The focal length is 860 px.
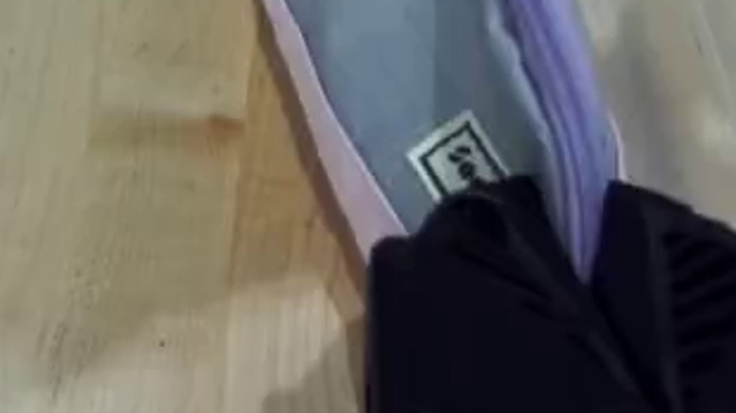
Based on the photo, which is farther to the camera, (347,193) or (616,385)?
(347,193)

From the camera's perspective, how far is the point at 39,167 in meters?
0.25

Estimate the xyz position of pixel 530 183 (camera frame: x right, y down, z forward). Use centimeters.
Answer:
(3.5, -0.5, 18.8)

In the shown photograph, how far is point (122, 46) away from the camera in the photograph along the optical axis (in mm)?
282

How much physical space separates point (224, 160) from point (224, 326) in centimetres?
5.5

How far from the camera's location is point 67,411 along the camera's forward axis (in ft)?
0.71

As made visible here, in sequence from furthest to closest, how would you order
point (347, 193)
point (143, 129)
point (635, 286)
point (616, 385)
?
point (143, 129) > point (347, 193) > point (635, 286) > point (616, 385)

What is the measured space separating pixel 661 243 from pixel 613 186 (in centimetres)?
1.5

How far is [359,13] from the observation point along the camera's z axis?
216 millimetres

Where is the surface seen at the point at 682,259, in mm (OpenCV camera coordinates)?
(61, 10, 170)

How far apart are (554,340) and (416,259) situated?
0.03 meters

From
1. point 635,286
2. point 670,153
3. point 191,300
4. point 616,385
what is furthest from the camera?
point 670,153

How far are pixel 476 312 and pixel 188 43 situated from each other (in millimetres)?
177

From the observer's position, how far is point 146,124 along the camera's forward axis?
268mm

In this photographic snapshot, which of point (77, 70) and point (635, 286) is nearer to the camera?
point (635, 286)

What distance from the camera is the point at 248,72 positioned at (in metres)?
0.29

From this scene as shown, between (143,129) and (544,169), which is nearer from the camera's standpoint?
(544,169)

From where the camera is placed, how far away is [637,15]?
357 mm

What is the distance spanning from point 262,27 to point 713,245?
182 millimetres

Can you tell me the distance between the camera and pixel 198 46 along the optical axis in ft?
0.95

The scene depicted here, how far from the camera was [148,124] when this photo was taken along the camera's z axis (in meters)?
0.27

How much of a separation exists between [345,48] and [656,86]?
0.17 metres

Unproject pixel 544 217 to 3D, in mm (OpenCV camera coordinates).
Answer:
(37, 2, 181)
